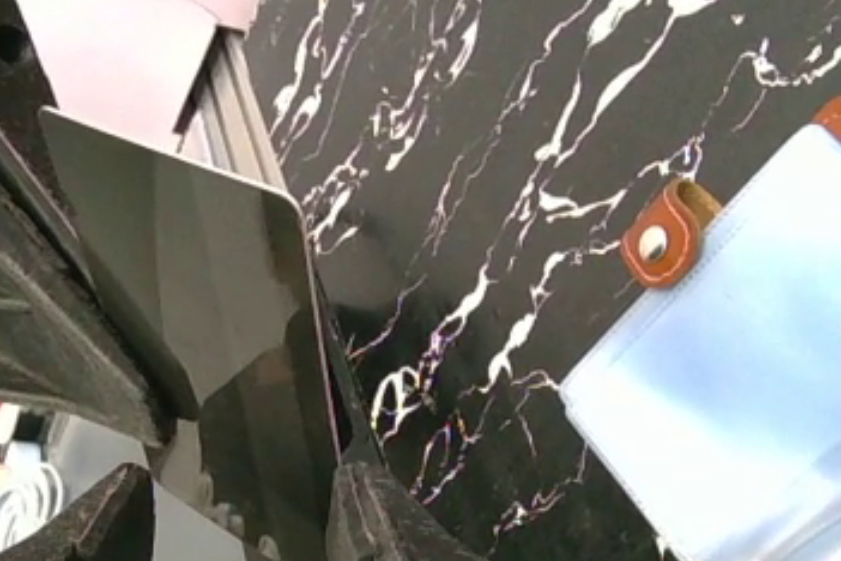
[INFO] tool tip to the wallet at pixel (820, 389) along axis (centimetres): 4.6
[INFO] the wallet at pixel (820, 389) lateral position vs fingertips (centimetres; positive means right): +12.7
